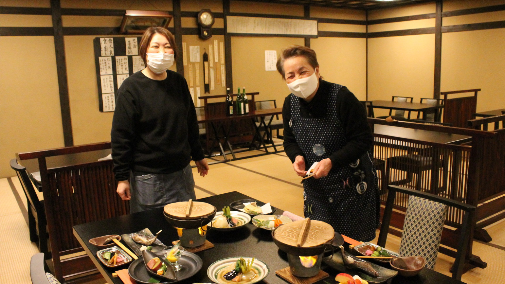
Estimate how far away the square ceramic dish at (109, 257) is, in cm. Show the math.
Endpoints: (96, 253), (132, 260)
True span ≈ 11.9 cm
Apparent span = sqrt((132 - 96)^2 + (260 - 253)^2) = 37 px
Focal length ≈ 410 px
Distance from the camera = focal length * true span / apparent span = 410 * 11.9 / 37 = 131.9 cm
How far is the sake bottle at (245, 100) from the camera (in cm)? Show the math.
Endpoints: (244, 87), (246, 113)
True span ≈ 37.9 cm
Apparent span = sqrt((246 - 244)^2 + (113 - 87)^2) = 26 px
Distance from the camera = focal length * true span / apparent span = 410 * 37.9 / 26 = 597.7 cm
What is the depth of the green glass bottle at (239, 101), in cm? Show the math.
Endpoints: (238, 87), (239, 114)
True span ≈ 38.1 cm
Apparent span = sqrt((239 - 238)^2 + (114 - 87)^2) = 27 px
Distance from the camera = focal length * true span / apparent span = 410 * 38.1 / 27 = 578.6 cm
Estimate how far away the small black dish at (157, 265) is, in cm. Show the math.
Endpoints: (142, 256), (176, 277)
True span ≈ 11.9 cm
Apparent span = sqrt((176 - 142)^2 + (277 - 256)^2) = 40 px
Distance from the camera = focal length * true span / apparent span = 410 * 11.9 / 40 = 122.0 cm
